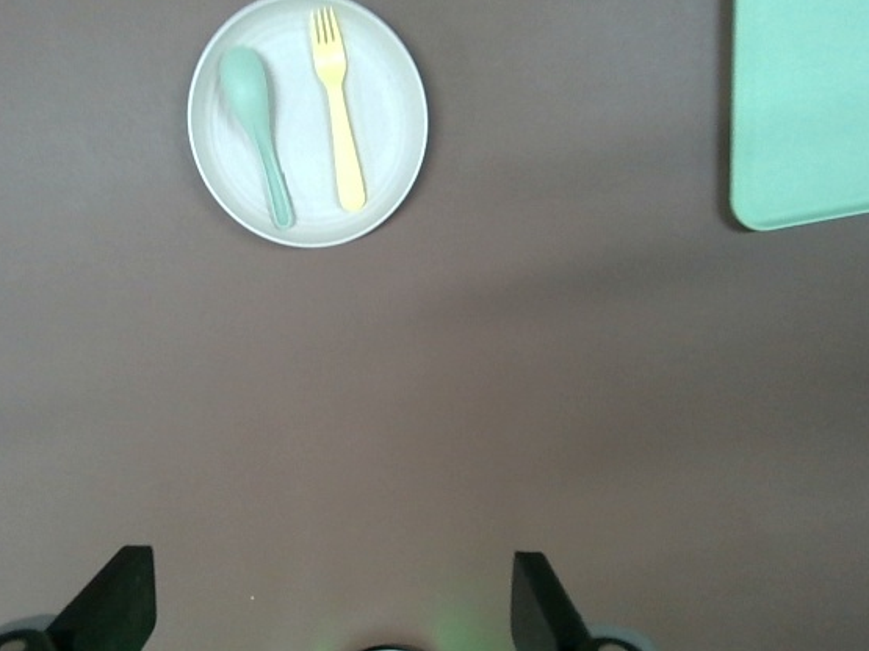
Horizontal side of the spoon at <256, 116> where the fingertips appear: right
Gripper direction (vertical, image) to get closer to the fork at <338, 108>: up.
In the camera's frame, moving the fork at <338, 108> to where the spoon at <256, 116> is takes 0.068 metres left, 0.009 metres down and 0.007 metres back.
